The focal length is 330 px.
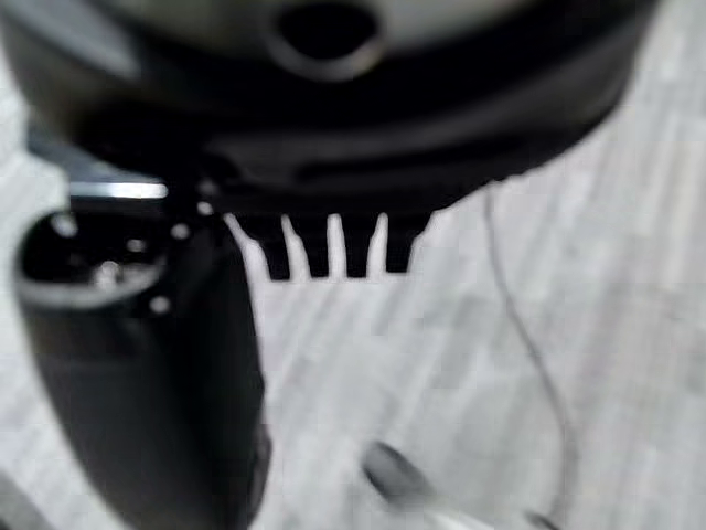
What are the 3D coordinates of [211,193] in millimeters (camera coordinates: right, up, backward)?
(-28, 16, -66)

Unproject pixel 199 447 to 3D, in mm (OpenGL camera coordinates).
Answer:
(-38, -42, -81)

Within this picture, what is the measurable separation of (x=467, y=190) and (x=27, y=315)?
0.089 m

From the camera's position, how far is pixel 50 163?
0.214 feet

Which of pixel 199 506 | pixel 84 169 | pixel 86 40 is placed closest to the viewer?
pixel 86 40

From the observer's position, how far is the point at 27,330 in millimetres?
62

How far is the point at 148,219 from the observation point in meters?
0.071

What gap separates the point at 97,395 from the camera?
6.7cm

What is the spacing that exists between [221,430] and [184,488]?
1.8 centimetres

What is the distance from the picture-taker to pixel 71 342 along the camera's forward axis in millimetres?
62

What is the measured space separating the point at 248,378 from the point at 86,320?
0.136 ft

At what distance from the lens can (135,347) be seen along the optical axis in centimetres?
6.4

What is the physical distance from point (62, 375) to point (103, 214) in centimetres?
3.3

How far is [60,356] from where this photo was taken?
0.063 m

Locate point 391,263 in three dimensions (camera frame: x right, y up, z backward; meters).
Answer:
(0.016, 0.006, -0.139)

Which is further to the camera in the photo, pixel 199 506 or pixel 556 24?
pixel 199 506

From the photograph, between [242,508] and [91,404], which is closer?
[91,404]

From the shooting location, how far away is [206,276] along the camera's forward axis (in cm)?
7.4

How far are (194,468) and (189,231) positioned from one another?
0.060 metres

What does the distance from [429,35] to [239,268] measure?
65 millimetres

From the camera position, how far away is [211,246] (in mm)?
75

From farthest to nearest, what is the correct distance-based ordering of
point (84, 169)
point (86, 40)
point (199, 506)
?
point (199, 506) > point (84, 169) > point (86, 40)
